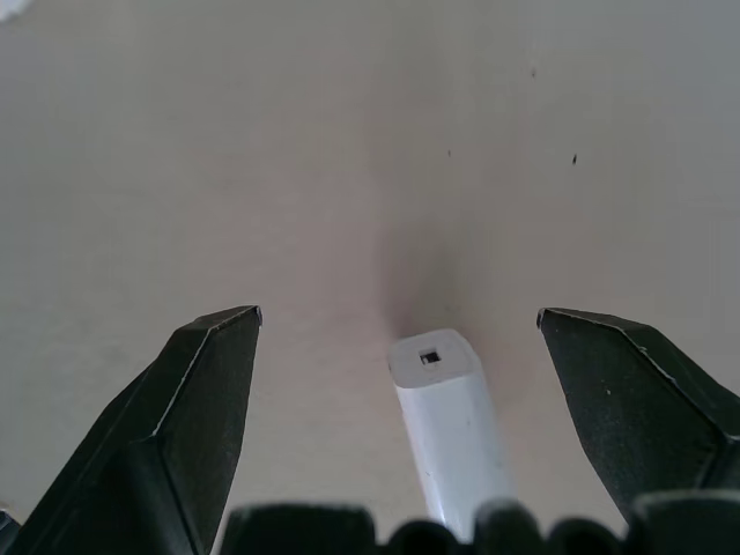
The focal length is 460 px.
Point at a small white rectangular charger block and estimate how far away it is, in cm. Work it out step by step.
Location: (444, 428)
Endpoints: (410, 447), (496, 423)
Apparent size = √((496 − 410)² + (447 − 423)²) = 89 px
Actual size ≈ 2.3 cm
Distance = focal length × actual size / apparent size = 460 × 2.3 / 89 = 11.9 cm
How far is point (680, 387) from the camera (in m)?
0.064
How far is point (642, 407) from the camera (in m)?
0.071
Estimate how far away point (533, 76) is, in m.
0.132
